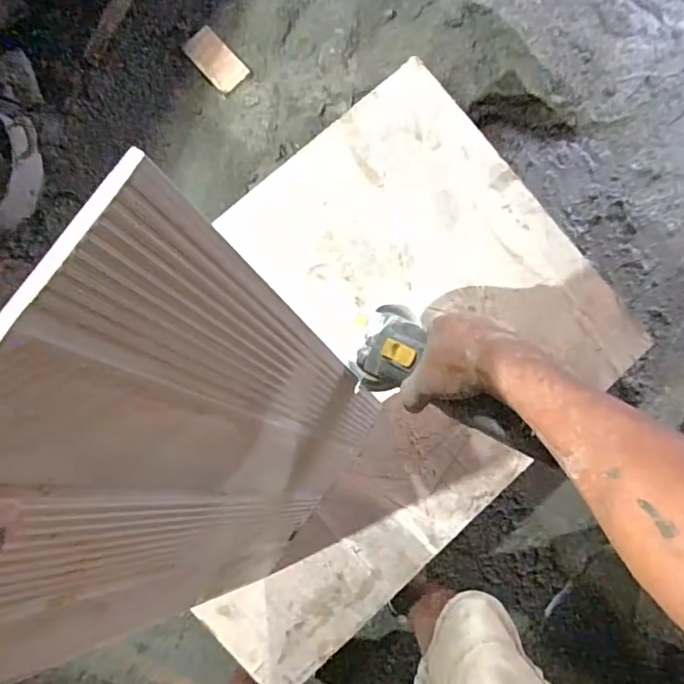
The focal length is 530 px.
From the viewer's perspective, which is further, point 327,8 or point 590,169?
point 590,169

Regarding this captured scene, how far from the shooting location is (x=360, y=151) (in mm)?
781

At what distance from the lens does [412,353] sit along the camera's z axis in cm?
49.5

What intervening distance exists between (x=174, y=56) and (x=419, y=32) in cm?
53.3

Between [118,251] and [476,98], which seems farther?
[476,98]

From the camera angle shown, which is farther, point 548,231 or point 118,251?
point 548,231

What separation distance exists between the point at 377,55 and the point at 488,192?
17.54 inches

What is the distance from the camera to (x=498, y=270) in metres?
0.792

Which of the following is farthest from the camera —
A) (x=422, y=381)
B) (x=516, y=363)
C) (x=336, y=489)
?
(x=336, y=489)

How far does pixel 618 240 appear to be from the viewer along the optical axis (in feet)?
3.989

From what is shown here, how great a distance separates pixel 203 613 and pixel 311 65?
98.2 centimetres

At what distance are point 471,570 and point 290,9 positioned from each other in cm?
125.4

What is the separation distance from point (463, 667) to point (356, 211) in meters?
0.610

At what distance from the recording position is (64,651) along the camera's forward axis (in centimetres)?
34.8

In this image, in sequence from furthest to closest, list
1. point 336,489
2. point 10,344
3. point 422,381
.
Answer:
point 336,489 > point 422,381 > point 10,344

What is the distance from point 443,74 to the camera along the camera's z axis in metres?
1.098

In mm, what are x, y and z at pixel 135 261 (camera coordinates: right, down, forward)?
(-86, -33, 219)

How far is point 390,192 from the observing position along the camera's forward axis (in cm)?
78.5

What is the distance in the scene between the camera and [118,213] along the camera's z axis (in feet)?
0.651

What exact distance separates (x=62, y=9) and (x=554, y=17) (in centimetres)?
106.7

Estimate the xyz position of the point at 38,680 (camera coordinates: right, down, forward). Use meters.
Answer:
(-0.640, 0.713, 1.112)

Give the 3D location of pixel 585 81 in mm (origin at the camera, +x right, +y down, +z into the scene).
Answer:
(548, -587, 1187)

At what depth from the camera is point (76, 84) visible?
3.791ft
